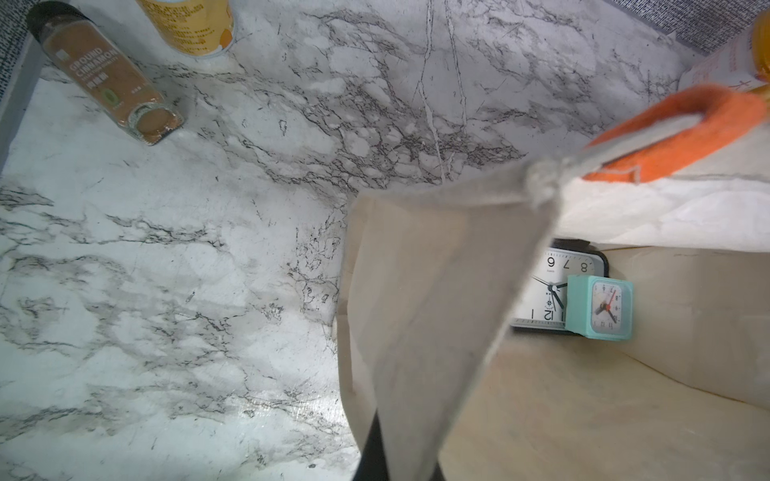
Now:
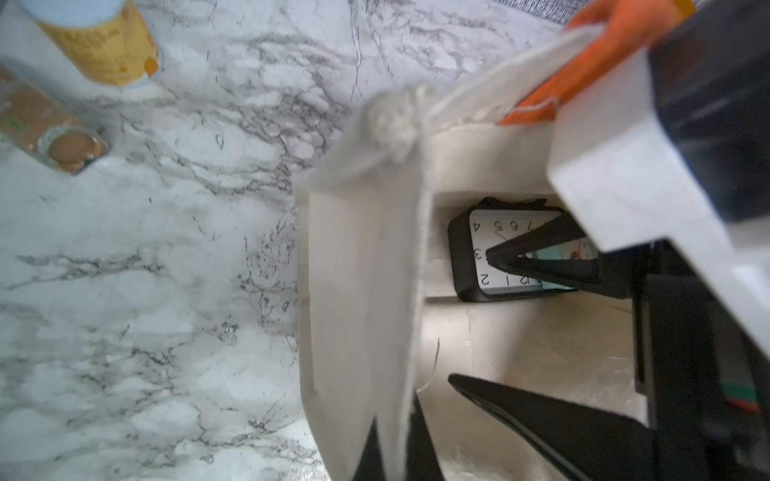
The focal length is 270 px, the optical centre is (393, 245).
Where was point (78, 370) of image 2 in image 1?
[153, 322]
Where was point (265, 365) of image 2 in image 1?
[303, 347]
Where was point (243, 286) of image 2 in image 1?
[291, 274]
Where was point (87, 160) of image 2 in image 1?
[165, 132]
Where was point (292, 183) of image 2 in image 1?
[346, 182]
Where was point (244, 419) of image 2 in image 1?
[281, 387]
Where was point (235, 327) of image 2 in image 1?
[280, 309]
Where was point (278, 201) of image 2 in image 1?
[329, 197]
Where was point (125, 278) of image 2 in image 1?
[193, 249]
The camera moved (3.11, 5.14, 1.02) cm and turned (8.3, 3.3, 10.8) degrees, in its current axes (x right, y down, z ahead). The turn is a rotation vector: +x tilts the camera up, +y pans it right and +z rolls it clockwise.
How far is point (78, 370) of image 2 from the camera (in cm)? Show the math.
In image 1: (153, 322)
Lens distortion: small, but non-square pixels can throw off triangulation
Estimated depth ≈ 20.9 cm
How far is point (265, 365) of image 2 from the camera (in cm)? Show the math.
In image 1: (303, 347)
Lens distortion: small
Without the rotation = (303, 347) rotated by (-8.3, -3.3, -10.8) degrees = (305, 416)
Parallax in y = 416 − 365 = 51 px
Pixels from centre = 416 − 245 = 171 px
Depth = (focal length × move down − pixels from centre × move ahead) / parallax = (270 × 5.14 − 171 × 1.02) / 51 = (1387.8 − 174.42) / 51 = 1213.38 / 51 = 23.8 cm
